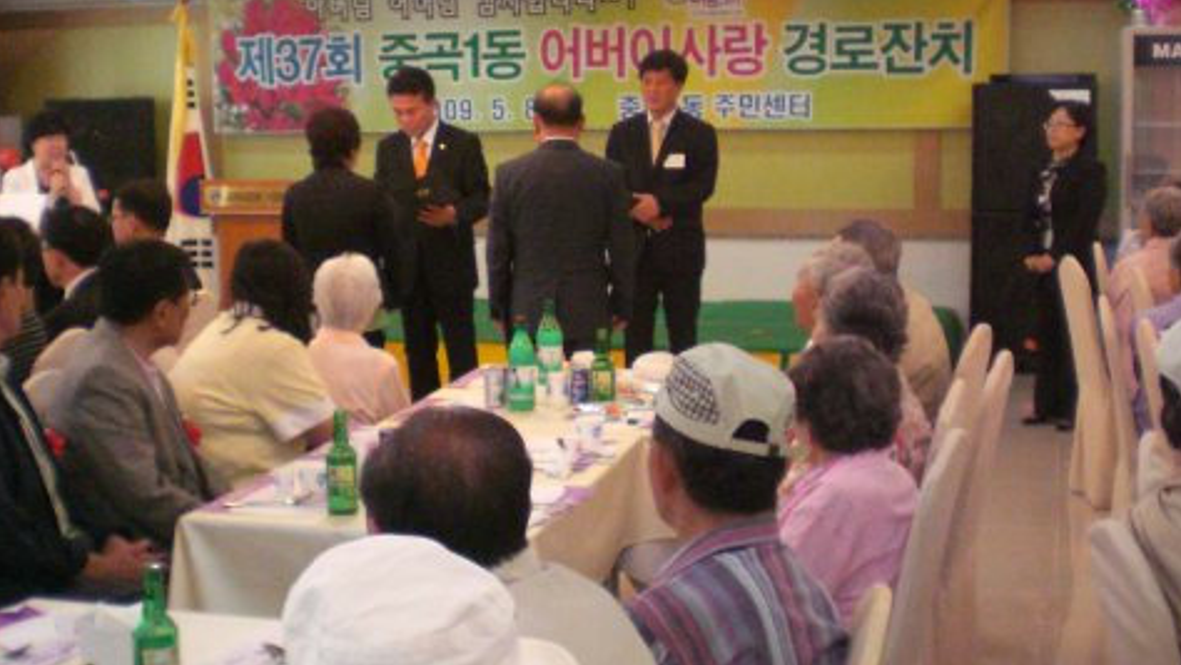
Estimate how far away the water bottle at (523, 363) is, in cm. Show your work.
Opposite edges: (523, 327), (521, 412)
True span ≈ 23.6 cm
Apparent span = √((523 - 521)² + (412 - 327)²) = 85 px
Focal length ≈ 1750 px
Distance from the camera = focal length · true span / apparent span = 1750 · 23.6 / 85 = 485.9 cm
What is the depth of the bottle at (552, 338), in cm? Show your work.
Opposite edges: (548, 303), (553, 386)
True span ≈ 25.2 cm
Apparent span = √((553 - 548)² + (386 - 303)²) = 83 px
Distance from the camera = focal length · true span / apparent span = 1750 · 25.2 / 83 = 531.3 cm
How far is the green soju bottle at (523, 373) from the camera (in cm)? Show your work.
Opposite edges: (523, 326), (520, 411)
True span ≈ 23.7 cm
Apparent span = √((523 - 520)² + (411 - 326)²) = 85 px
Distance from the camera = focal length · true span / apparent span = 1750 · 23.7 / 85 = 487.9 cm
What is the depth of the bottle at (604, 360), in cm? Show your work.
Opposite edges: (603, 326), (602, 403)
True span ≈ 22.1 cm
Apparent span = √((603 - 602)² + (403 - 326)²) = 77 px
Distance from the camera = focal length · true span / apparent span = 1750 · 22.1 / 77 = 502.3 cm
